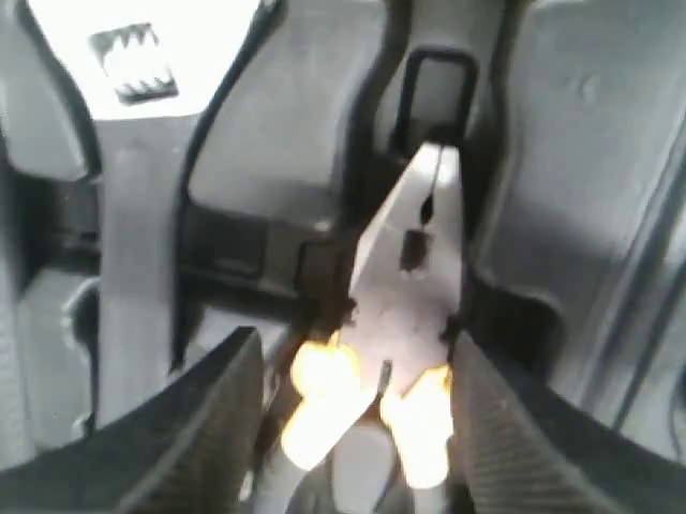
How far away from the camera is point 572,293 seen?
10.5 centimetres

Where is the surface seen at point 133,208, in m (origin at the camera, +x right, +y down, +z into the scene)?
(-0.049, -0.007, 0.125)

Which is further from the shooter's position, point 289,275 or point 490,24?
point 289,275

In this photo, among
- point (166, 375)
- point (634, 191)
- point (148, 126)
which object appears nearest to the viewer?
point (634, 191)

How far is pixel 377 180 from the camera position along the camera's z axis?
0.414 ft

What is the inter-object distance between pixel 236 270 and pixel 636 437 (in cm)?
10.5

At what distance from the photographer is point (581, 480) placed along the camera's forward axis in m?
0.063

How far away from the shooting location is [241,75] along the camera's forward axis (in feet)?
0.342

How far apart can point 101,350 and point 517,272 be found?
4.25 inches

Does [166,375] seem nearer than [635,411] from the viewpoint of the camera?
No

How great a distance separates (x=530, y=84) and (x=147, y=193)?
0.279 ft

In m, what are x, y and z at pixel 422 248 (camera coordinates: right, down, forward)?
(0.018, 0.003, 0.116)

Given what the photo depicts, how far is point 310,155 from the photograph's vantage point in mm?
108

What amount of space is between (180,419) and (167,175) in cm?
6.1

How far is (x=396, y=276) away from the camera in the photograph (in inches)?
4.70

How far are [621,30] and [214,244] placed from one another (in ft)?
0.357

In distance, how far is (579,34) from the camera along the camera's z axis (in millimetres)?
86

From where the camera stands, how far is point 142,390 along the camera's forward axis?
0.144 metres

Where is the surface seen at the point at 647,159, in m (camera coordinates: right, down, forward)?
(0.053, -0.013, 0.092)

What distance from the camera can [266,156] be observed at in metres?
0.110

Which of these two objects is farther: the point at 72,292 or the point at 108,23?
the point at 72,292

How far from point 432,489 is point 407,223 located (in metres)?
0.073

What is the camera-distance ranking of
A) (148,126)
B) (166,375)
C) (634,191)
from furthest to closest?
(166,375) → (148,126) → (634,191)
